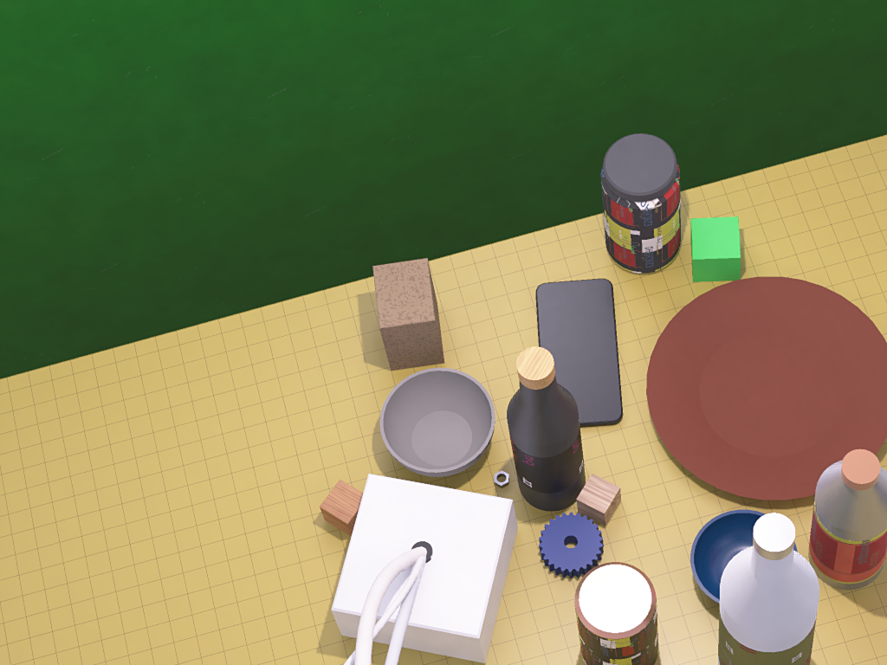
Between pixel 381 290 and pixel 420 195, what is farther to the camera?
pixel 420 195

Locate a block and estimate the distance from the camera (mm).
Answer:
(715, 248), 1979 mm

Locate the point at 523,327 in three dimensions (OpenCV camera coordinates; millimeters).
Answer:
(74, -4, 2011)

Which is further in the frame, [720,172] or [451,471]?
[720,172]

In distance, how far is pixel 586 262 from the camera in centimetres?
203.6

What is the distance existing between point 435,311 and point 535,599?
0.276 metres

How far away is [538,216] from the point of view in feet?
8.388

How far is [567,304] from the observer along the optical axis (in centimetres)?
200.8

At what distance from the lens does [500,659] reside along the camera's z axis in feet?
6.113

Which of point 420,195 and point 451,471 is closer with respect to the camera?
point 451,471

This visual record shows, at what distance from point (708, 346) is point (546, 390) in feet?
0.915

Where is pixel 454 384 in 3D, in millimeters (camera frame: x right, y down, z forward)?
(10, 47, 1960)

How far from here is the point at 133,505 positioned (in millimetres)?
1967

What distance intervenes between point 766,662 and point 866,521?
14.2cm

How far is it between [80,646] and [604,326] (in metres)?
0.551

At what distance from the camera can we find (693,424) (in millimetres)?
1937

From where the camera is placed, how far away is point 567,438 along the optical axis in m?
1.806

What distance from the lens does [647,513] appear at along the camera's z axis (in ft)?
6.273
